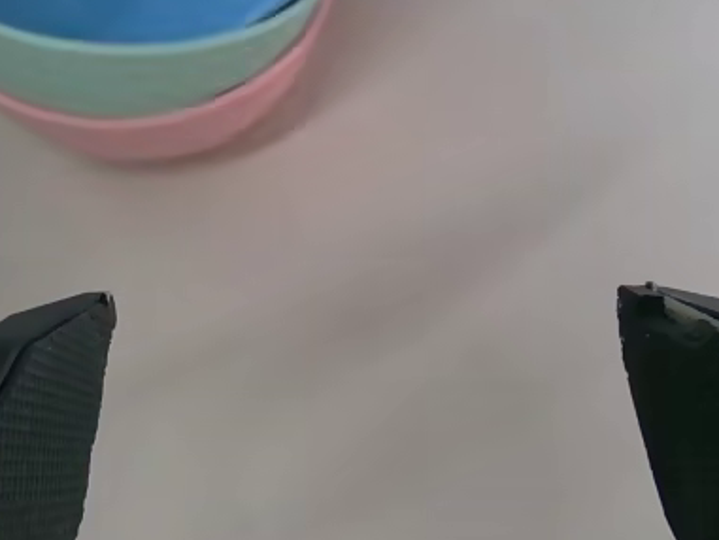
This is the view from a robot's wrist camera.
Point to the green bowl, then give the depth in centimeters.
(x=110, y=59), 18.9 centimeters

